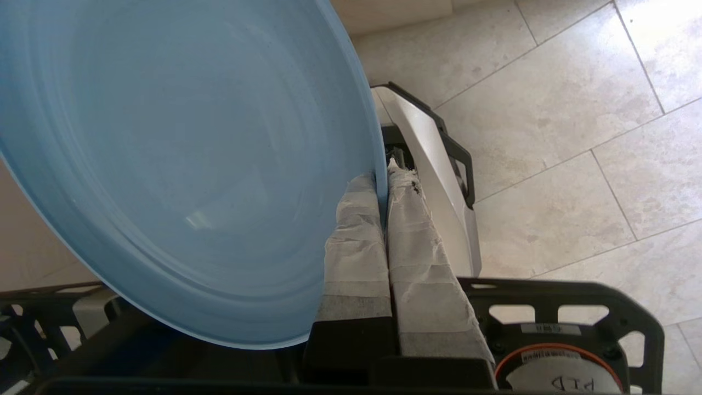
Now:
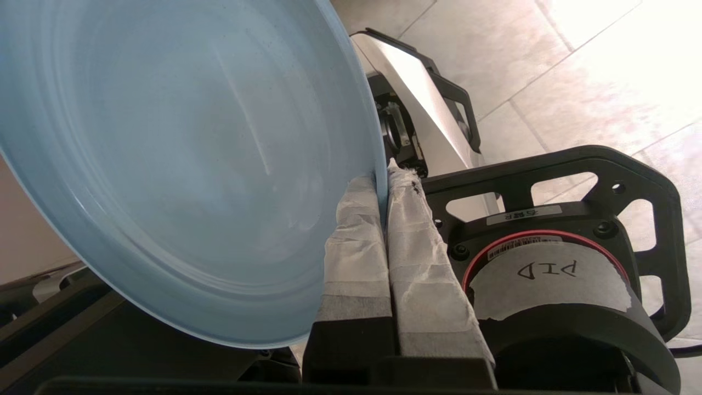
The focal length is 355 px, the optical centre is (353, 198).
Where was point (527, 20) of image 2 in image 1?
[627, 77]
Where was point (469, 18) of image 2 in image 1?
[569, 67]
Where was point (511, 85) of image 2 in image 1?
[596, 136]
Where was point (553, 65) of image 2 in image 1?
[642, 123]
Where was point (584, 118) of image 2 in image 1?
[660, 178]
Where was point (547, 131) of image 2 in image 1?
[621, 185]
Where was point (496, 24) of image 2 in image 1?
[595, 76]
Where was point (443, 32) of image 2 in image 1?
[540, 75]
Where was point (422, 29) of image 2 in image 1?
[519, 69]
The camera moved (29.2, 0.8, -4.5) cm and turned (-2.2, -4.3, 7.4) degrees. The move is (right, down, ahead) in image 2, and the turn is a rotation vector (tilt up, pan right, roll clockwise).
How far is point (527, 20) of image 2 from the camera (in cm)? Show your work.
Same point in image 1: (627, 77)
Lens distortion: small
Corrected for the turn = (627, 77) rotated by (2.2, 4.3, -7.4) degrees = (656, 14)
Parallax in x = 656 − 527 = 129 px
Pixels from centre = 656 − 353 = 303 px
Depth = (focal length × move right − pixels from centre × move ahead) / parallax = (355 × 29.2 − 303 × (-4.5)) / 129 = (10366 − (-1363.5)) / 129 = 11729.5 / 129 = 90.9 cm
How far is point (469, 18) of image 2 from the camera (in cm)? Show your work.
Same point in image 1: (569, 67)
Lens distortion: small
Corrected for the turn = (569, 67) rotated by (2.2, 4.3, -7.4) degrees = (590, 14)
Parallax in x = 590 − 469 = 121 px
Pixels from centre = 590 − 353 = 237 px
Depth = (focal length × move right − pixels from centre × move ahead) / parallax = (355 × 29.2 − 237 × (-4.5)) / 121 = (10366 − (-1066.5)) / 121 = 11432.5 / 121 = 94.5 cm
